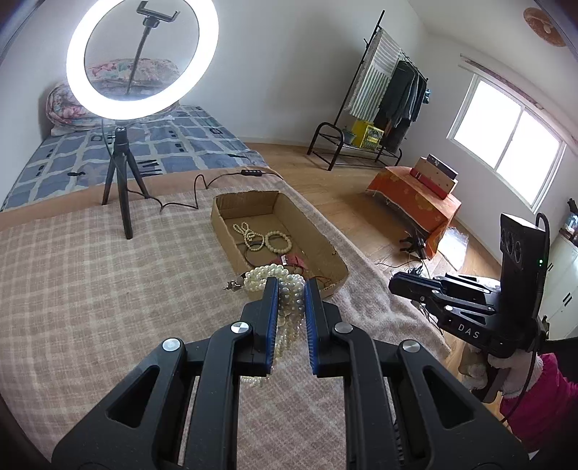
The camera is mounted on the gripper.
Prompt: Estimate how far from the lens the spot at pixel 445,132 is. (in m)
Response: 2.43

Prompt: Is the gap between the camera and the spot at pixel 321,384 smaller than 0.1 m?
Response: no

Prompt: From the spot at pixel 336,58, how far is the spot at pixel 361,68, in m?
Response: 0.37

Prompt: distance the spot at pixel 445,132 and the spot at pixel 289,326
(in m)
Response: 3.54

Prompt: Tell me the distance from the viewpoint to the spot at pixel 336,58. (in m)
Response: 1.70

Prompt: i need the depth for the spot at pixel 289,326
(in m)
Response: 0.11

